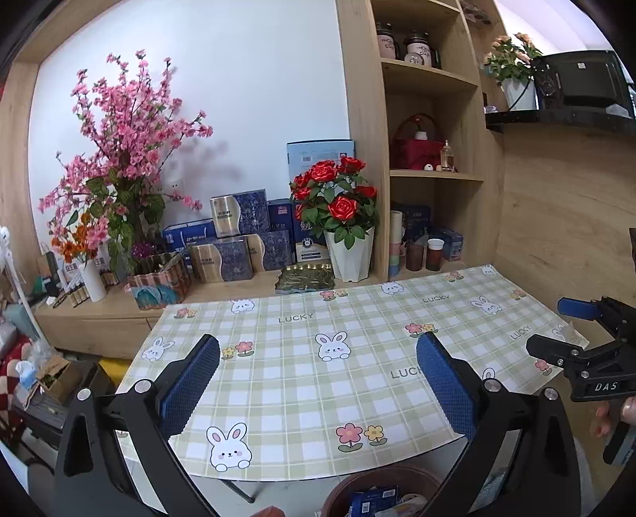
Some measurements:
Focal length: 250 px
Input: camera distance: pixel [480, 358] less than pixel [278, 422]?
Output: nope
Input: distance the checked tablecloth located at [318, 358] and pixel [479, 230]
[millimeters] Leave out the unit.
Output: 783
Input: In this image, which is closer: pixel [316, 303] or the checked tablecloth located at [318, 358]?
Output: checked tablecloth located at [318, 358]
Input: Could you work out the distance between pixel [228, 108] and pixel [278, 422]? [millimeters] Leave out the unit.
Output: 1114
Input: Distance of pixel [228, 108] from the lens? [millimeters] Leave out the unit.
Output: 853
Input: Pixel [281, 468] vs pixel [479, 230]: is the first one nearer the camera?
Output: yep
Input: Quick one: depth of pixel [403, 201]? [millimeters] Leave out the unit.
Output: 1067
